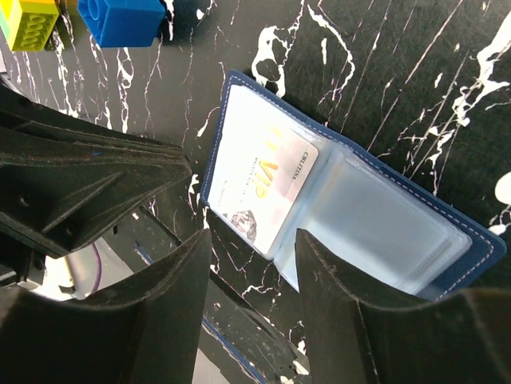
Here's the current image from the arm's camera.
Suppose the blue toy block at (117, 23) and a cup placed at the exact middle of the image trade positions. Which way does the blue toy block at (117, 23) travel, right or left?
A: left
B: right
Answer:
B
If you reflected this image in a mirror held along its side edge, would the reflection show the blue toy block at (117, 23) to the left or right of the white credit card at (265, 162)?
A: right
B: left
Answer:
A
